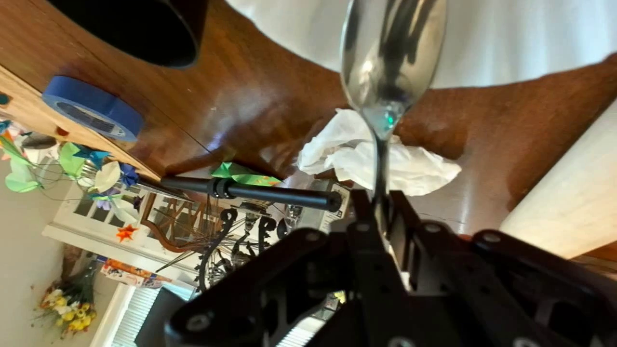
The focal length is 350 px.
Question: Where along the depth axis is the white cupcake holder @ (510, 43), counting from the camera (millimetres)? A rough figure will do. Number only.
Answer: 170

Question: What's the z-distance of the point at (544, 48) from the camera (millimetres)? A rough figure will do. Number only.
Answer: 167

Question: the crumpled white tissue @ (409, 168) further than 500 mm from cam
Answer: No

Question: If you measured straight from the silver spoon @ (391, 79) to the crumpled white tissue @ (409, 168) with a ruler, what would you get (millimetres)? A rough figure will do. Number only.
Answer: 172

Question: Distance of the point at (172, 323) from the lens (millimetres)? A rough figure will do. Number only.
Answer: 80

